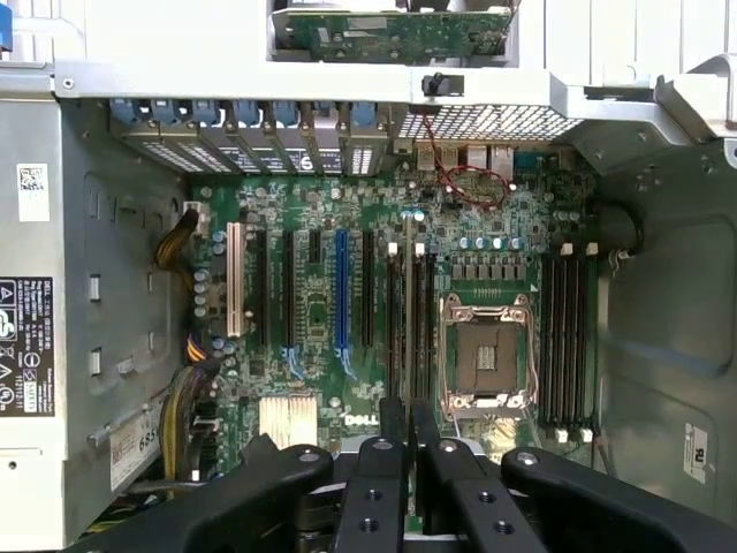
the processor socket at (489, 361) camera distance: 37 centimetres.
distant one of pixel (116, 372), pixel (487, 201): Pixel (487, 201).
range delta pixel (635, 401) minus pixel (694, 112): 11 centimetres.
distance from pixel (635, 401) to the processor socket at (489, 361): 11 centimetres.
pixel (314, 315) range from camera: 36 centimetres.
pixel (78, 418) observed depth: 22 centimetres.
pixel (281, 83) depth estimate: 20 centimetres.
